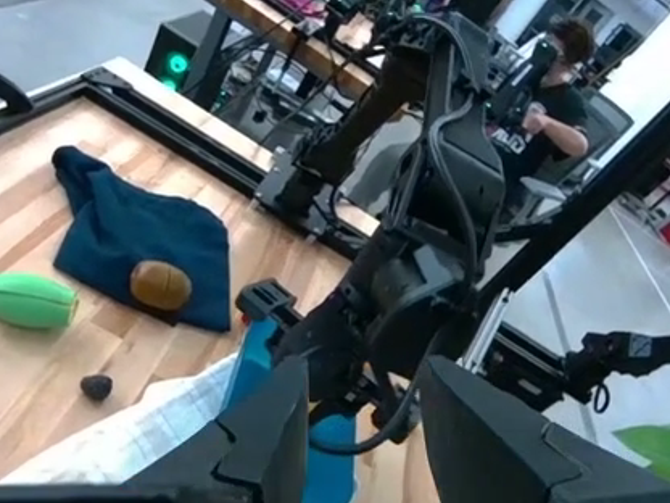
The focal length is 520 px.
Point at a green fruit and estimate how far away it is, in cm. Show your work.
Pixel: (26, 300)
Opposite edges: (19, 326), (26, 275)
Apparent size = sqrt((26 - 19)^2 + (326 - 275)^2) = 51 px
Actual size ≈ 4.8 cm
Depth = focal length * actual size / apparent size = 520 * 4.8 / 51 = 48.9 cm
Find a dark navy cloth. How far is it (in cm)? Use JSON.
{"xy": [137, 224], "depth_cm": 65.0}
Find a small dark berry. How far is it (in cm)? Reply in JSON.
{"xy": [94, 384], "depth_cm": 47.7}
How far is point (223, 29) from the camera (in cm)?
204.0
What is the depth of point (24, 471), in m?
0.40
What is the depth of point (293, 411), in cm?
8.0
